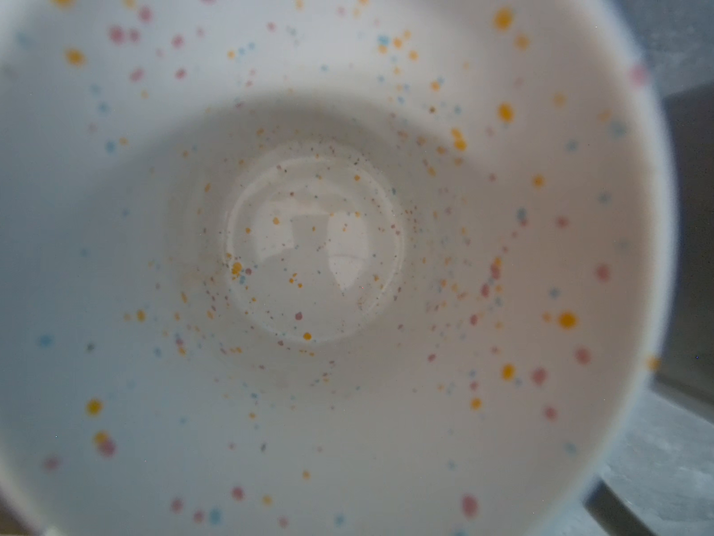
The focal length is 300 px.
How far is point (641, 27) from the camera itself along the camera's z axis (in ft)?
0.49

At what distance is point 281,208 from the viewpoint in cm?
12.0

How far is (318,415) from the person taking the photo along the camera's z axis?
0.249 ft

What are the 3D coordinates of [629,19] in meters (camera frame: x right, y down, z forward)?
(0.124, -0.107, 0.148)

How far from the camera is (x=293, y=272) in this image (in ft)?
0.41

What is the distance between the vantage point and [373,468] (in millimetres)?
59

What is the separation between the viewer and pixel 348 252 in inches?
4.93

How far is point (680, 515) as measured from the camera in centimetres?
19.5

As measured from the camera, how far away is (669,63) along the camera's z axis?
0.15m

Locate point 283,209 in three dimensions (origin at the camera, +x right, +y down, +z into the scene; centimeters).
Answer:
(-3.1, -2.2, 12.0)

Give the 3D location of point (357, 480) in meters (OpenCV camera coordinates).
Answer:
(0.000, 0.037, 0.058)

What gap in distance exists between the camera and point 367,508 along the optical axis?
0.05 metres
